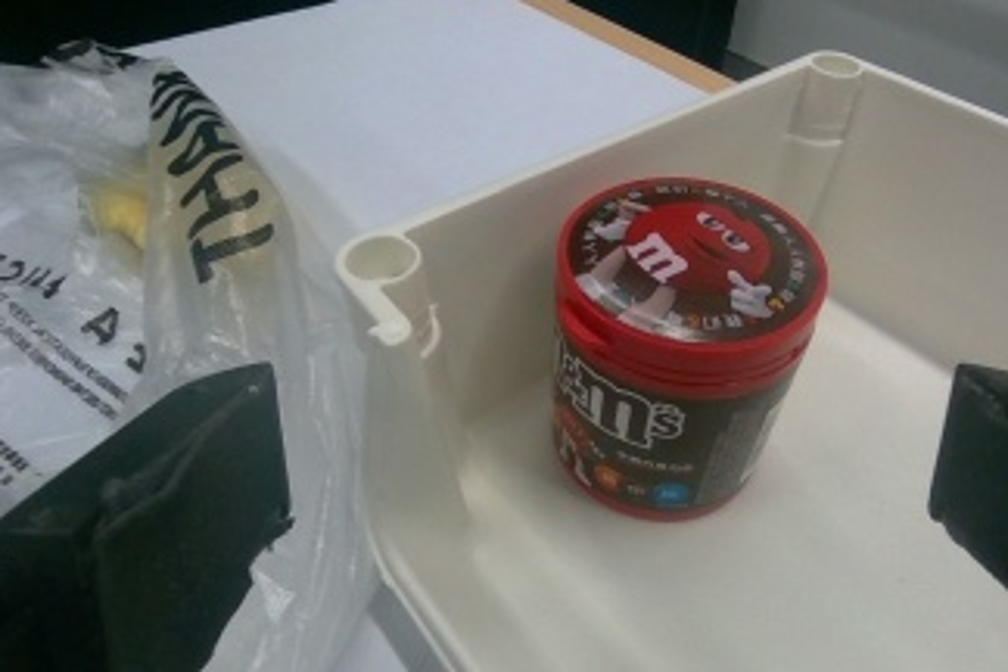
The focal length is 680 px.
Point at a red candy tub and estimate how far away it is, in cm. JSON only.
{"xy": [689, 346], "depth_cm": 14.2}
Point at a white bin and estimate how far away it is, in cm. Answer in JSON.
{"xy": [885, 147], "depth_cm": 22.9}
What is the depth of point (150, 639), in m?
0.059
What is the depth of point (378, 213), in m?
0.296
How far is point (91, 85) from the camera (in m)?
0.285
